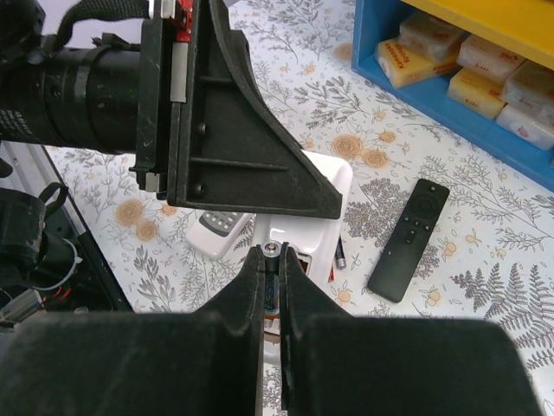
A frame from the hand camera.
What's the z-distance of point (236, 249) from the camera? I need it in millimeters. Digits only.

409

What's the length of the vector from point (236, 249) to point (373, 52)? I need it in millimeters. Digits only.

350

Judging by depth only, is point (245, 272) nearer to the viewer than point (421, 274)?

yes

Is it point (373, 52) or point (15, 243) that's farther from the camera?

point (373, 52)

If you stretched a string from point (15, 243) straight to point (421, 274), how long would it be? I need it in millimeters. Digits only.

407

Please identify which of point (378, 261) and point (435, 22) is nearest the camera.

point (378, 261)

